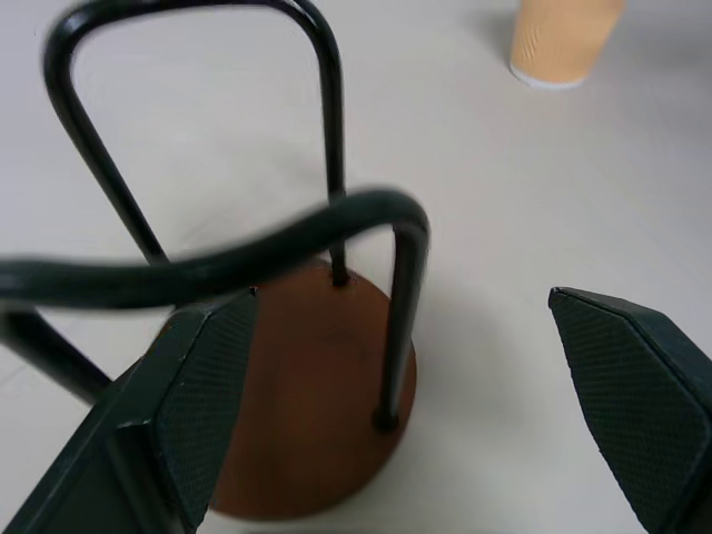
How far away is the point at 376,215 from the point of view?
65mm

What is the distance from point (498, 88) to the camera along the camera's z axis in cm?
30.7

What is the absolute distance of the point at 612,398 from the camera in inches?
3.08

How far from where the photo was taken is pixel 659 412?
2.58 inches

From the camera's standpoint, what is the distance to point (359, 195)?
0.065m

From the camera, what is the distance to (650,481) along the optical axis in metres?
0.068

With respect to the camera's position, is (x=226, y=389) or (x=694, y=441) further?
(x=226, y=389)

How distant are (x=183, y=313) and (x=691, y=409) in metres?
0.080

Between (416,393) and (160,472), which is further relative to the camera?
(416,393)

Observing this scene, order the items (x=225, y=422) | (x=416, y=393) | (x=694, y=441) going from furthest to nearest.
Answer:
(x=416, y=393) → (x=225, y=422) → (x=694, y=441)

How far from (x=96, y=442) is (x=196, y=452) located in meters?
0.017

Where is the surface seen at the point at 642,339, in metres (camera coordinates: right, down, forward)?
(0.046, 0.012, 0.070)

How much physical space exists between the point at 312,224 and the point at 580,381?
0.067m

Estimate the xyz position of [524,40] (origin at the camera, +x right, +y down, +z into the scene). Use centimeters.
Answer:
(11.3, -15.3, 29.1)

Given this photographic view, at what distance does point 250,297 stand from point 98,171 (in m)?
0.060

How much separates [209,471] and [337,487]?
0.282ft

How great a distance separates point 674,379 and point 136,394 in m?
0.077

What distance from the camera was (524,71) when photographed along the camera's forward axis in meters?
0.307

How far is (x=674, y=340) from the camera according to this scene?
2.73 inches

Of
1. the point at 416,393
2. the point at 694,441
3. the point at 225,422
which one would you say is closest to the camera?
the point at 694,441

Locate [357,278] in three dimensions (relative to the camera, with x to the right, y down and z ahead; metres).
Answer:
(0.001, 0.004, 0.190)

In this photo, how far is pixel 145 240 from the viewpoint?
149 mm

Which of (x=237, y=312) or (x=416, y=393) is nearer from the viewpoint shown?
(x=237, y=312)
